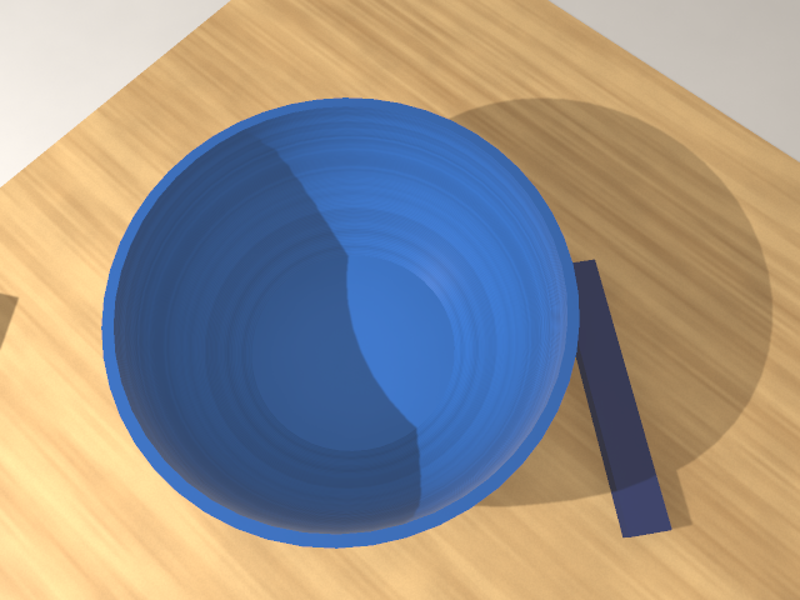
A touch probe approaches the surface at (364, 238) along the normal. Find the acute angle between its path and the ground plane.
roughly 49 deg

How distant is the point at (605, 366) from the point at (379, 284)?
roughly 4.3 inches

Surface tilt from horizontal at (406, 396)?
roughly 0 deg

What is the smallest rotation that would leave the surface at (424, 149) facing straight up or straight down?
roughly 80 deg

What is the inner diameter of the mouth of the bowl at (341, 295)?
roughly 6.4 inches

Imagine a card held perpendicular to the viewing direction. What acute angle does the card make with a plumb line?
roughly 70 deg

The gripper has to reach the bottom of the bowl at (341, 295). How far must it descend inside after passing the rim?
roughly 2.7 inches

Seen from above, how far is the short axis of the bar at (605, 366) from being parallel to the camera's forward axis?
roughly 81 deg

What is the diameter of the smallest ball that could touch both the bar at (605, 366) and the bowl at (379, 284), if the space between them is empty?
roughly 1.3 inches

